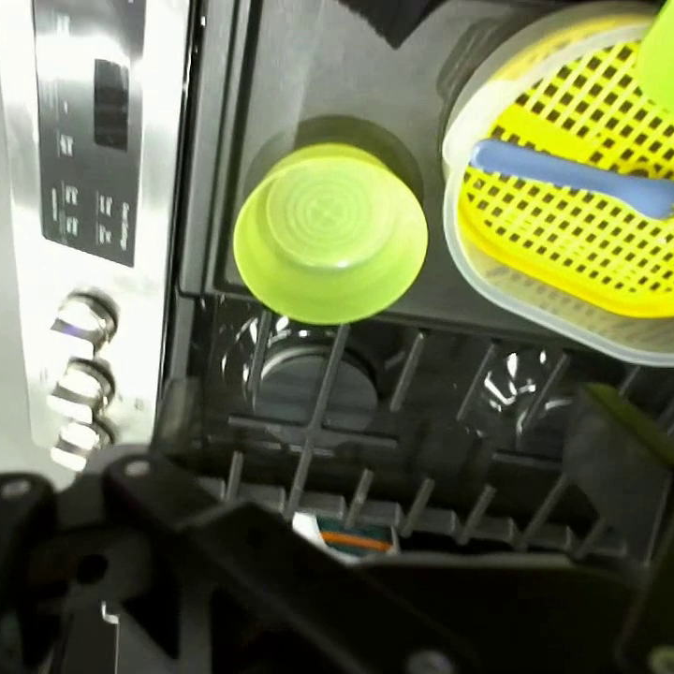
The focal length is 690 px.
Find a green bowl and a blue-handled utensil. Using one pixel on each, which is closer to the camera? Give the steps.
Green bowl: pixel (331, 237), depth ≈ 47.2 cm
Blue-handled utensil: pixel (656, 197), depth ≈ 40.4 cm
Comparison: 40.4 < 47.2
Closer: blue-handled utensil
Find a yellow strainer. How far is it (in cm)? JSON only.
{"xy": [648, 268], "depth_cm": 45.7}
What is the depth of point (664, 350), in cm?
44.6
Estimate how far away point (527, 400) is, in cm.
59.2
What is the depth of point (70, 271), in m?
0.547
